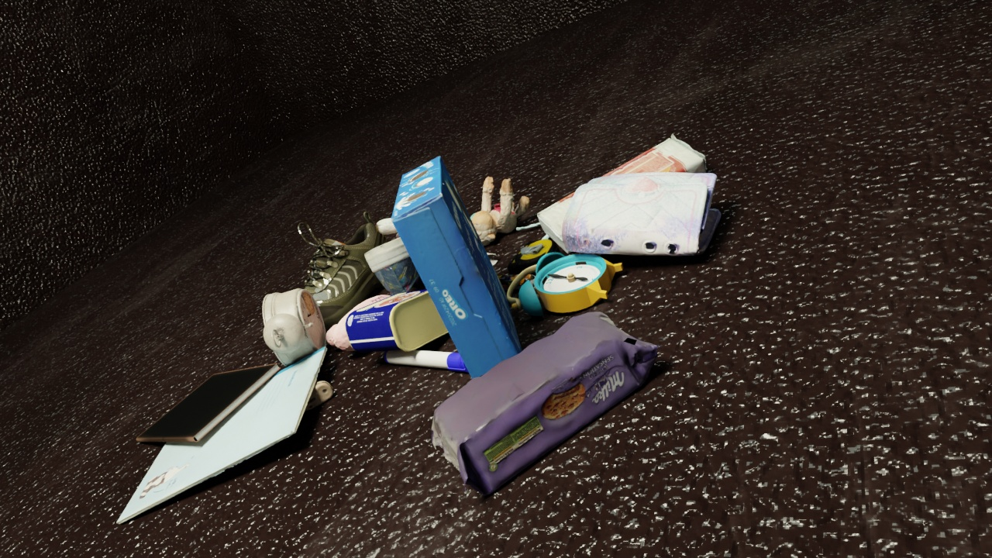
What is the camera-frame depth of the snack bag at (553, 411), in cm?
63.2
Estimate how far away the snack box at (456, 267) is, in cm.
76.2
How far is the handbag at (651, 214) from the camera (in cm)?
81.6
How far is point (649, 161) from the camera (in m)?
0.929
